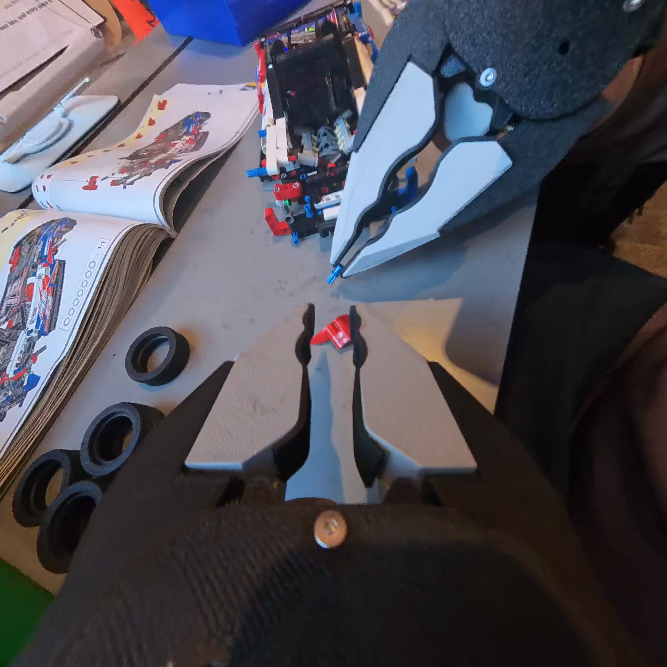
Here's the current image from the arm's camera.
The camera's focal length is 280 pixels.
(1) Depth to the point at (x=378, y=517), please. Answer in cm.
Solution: It's roughly 5 cm from the lens.
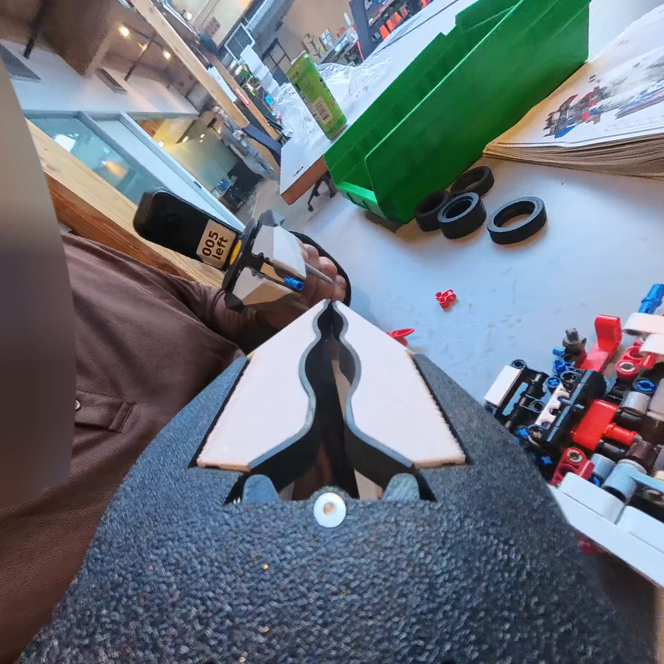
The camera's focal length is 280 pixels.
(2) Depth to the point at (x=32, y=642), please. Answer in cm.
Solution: It's roughly 13 cm from the lens.
